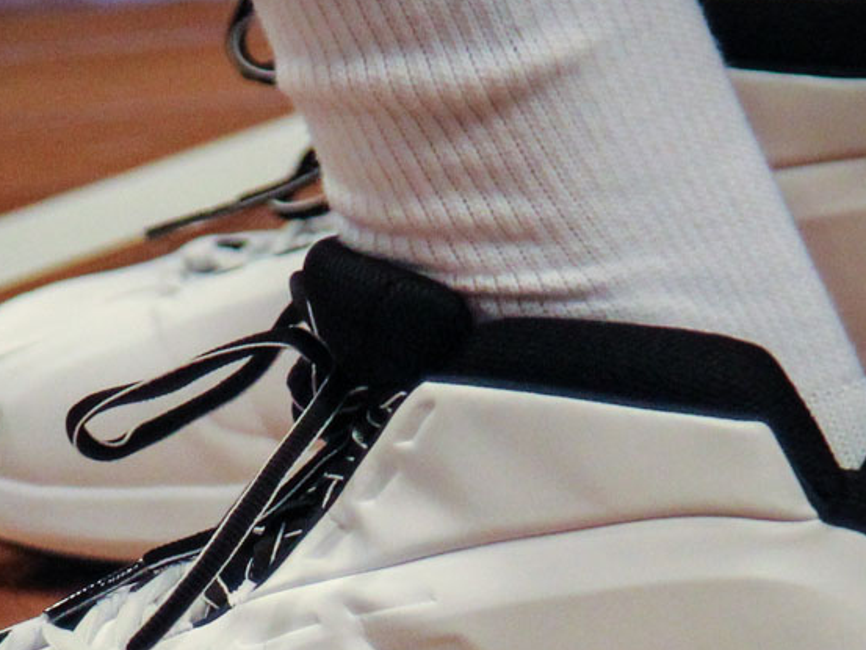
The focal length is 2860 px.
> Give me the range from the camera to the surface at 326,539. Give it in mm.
591 mm.
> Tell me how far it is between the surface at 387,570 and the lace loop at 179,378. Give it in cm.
7.2 cm or so.
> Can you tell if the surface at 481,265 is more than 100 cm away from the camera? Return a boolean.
false
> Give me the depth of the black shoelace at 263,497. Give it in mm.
600 mm.
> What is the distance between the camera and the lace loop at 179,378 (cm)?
About 61.9 cm.
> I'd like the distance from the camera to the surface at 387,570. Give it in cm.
About 58.2 cm.
